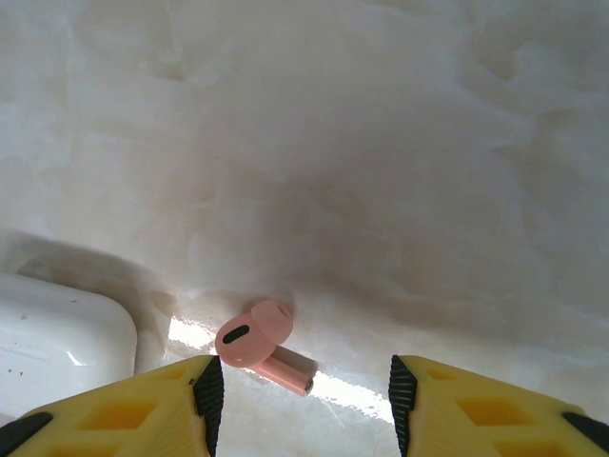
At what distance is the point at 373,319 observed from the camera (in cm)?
10.9

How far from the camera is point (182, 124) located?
4.22 inches

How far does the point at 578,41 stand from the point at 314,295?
0.09m

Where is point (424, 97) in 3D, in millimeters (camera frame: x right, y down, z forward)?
(31, -35, 96)

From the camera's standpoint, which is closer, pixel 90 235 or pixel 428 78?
pixel 428 78

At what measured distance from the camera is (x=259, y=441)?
0.12 metres

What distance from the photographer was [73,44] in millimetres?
108

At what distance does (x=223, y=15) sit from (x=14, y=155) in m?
0.08

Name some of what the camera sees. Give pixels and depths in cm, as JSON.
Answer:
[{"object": "salmon-pink earbud", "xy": [259, 343], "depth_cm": 10.7}]

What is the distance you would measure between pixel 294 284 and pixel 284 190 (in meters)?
0.03

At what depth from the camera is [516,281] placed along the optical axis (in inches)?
3.98

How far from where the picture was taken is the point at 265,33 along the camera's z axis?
0.10 metres

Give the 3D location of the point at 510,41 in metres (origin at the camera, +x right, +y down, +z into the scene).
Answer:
(0.050, -0.047, 0.091)

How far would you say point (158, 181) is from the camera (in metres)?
0.11

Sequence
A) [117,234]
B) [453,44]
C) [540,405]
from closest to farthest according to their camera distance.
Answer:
1. [540,405]
2. [453,44]
3. [117,234]

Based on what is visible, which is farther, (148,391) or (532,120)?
(532,120)

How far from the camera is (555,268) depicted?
99 mm

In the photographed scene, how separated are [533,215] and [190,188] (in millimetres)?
95
